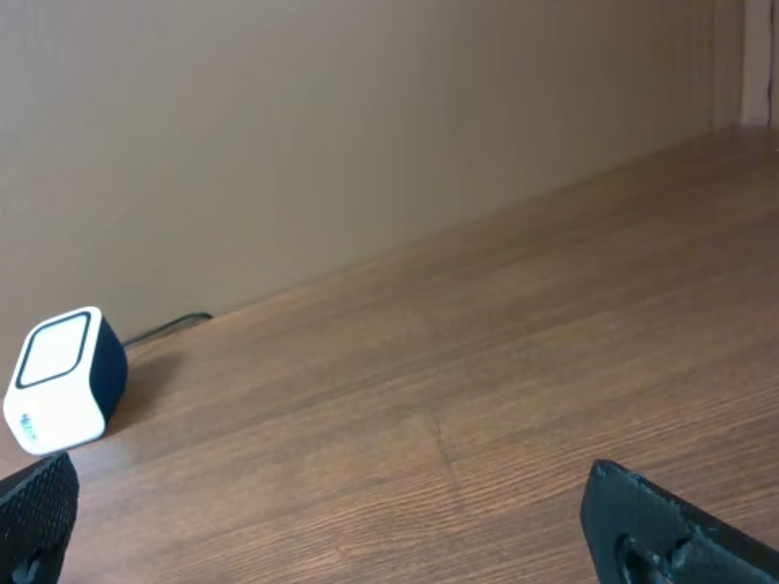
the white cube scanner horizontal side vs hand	left
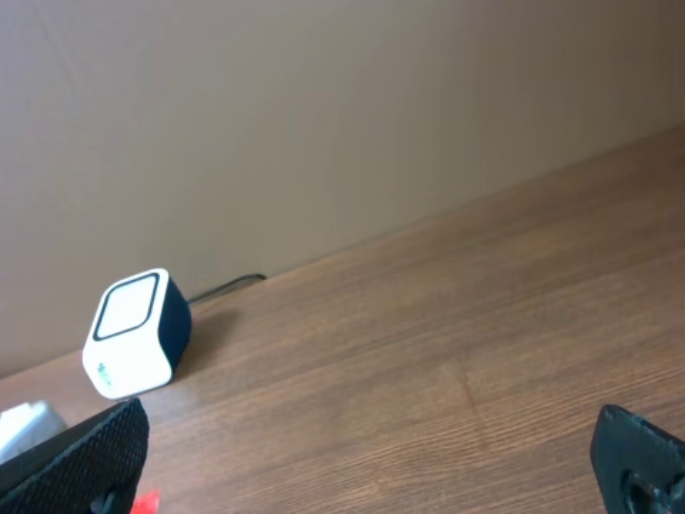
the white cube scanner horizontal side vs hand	left
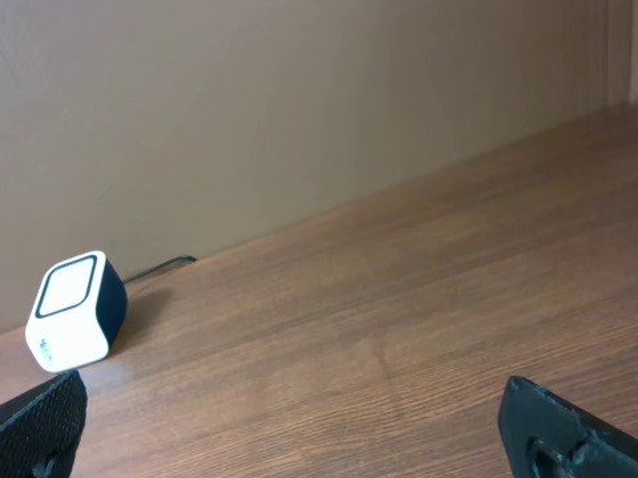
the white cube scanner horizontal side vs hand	left
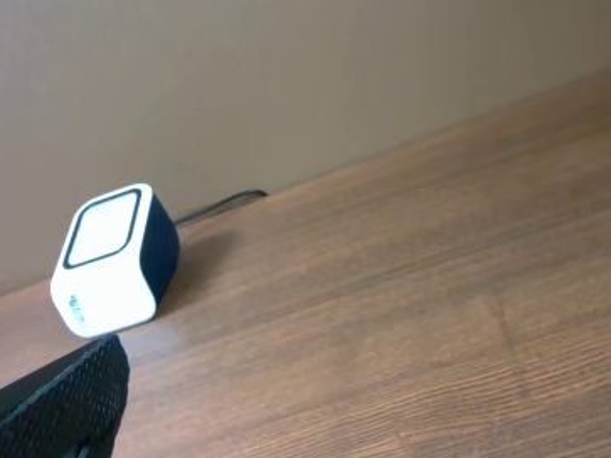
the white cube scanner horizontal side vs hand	left
